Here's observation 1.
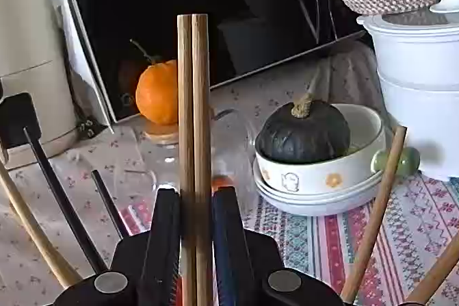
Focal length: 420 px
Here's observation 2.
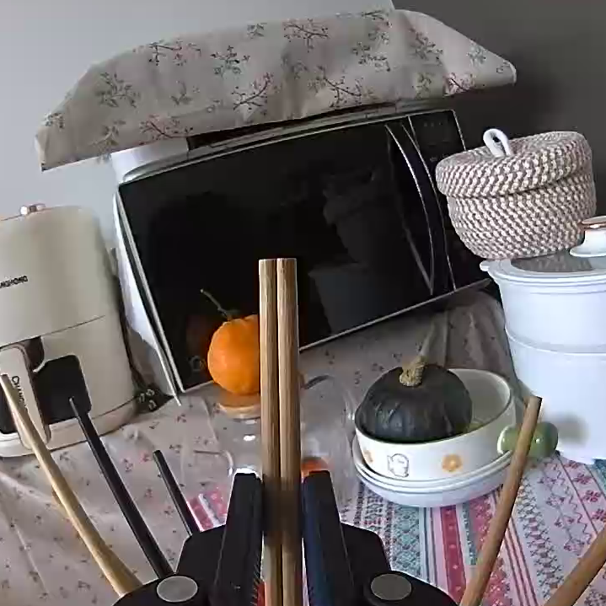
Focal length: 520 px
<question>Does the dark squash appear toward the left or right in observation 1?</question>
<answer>Right</answer>
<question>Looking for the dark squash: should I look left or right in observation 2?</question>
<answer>Right</answer>
